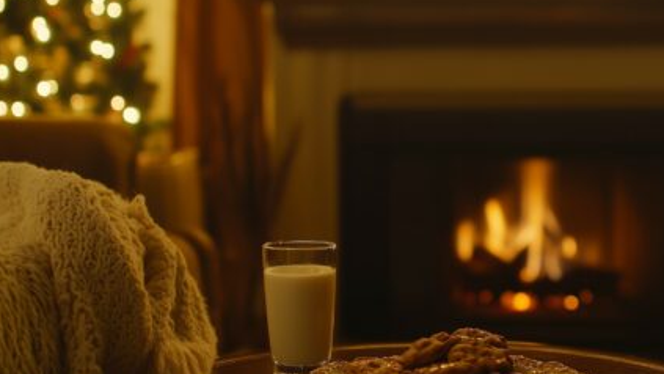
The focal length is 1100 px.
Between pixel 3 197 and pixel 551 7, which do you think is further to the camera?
pixel 551 7

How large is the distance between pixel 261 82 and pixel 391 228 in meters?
0.72

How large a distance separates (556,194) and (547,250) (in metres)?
0.17

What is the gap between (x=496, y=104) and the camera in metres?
3.16

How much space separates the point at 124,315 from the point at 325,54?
2.28 metres

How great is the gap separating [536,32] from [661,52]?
369 mm

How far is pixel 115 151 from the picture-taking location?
75.8 inches

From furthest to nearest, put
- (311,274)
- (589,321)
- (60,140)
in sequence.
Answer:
(589,321)
(60,140)
(311,274)

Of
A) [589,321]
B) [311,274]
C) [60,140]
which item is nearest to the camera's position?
[311,274]

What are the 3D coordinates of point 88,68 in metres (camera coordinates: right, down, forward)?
(-0.85, -0.41, 3.88)

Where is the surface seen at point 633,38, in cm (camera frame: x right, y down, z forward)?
(87, -43, 314)

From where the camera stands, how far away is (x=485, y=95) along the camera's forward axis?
318 centimetres

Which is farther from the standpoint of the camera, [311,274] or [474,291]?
[474,291]

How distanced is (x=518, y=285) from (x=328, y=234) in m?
0.58

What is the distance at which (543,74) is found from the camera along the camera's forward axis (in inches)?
126

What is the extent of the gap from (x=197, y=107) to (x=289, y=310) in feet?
8.47

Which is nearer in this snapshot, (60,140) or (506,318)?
(60,140)

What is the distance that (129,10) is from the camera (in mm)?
3678

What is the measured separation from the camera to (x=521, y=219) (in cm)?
321

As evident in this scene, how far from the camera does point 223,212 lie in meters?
3.28

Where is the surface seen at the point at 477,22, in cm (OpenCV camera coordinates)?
(42, -47, 315)

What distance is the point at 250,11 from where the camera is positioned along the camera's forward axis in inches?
141

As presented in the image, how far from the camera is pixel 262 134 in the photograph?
3433 millimetres
